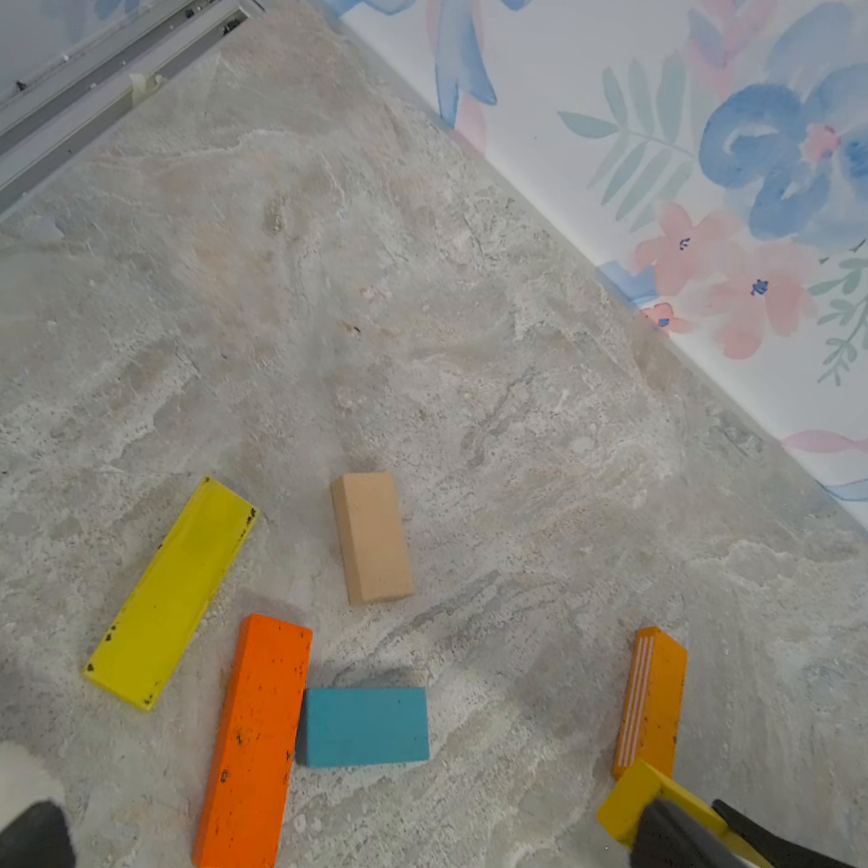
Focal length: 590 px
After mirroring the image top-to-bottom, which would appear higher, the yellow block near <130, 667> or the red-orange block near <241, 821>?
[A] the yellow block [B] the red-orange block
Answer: [B] the red-orange block
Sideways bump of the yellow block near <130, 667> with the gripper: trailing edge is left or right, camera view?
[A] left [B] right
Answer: [B] right
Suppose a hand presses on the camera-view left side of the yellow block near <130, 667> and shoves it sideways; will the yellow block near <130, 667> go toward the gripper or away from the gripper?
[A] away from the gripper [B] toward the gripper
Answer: [B] toward the gripper
